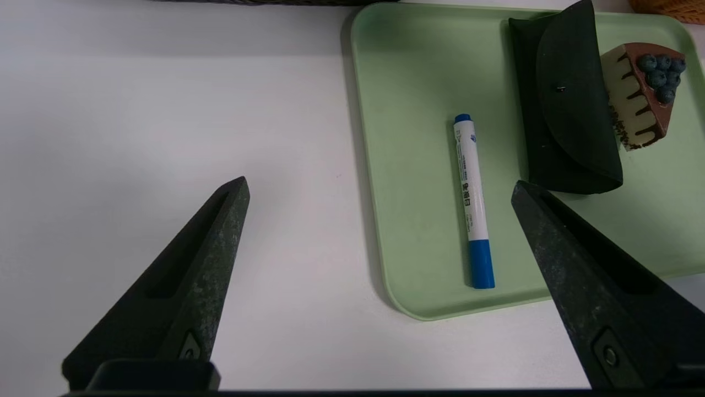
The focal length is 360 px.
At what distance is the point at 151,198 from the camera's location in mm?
253

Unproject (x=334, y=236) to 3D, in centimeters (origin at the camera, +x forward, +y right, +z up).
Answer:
(27.4, -1.3, -2.7)

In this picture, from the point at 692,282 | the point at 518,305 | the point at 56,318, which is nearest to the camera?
the point at 56,318

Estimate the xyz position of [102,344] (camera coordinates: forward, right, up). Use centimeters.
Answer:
(6.4, -4.6, -2.6)

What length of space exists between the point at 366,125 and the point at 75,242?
22.4cm

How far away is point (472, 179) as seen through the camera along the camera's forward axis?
28.8 cm

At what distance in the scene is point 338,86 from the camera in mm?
300

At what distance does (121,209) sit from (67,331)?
8.4 centimetres

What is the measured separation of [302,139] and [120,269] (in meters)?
0.158

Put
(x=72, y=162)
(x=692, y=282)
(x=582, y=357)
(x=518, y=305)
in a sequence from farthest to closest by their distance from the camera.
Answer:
(x=692, y=282) → (x=518, y=305) → (x=72, y=162) → (x=582, y=357)

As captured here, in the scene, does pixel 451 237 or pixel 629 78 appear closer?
pixel 451 237

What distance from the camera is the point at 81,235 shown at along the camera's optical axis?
0.239 metres

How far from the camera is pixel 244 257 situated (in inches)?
10.12

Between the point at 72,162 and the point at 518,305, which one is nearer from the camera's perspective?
the point at 72,162

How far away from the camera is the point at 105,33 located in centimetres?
27.0

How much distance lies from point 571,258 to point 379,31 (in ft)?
0.923

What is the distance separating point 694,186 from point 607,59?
0.161 m

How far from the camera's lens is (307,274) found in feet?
0.865

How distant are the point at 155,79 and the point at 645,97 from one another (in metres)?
0.410

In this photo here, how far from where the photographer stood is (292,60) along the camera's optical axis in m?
0.297

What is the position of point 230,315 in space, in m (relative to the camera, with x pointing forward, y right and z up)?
(0.248, -0.085, -0.080)

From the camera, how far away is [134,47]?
0.272 metres

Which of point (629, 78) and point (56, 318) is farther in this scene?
point (629, 78)
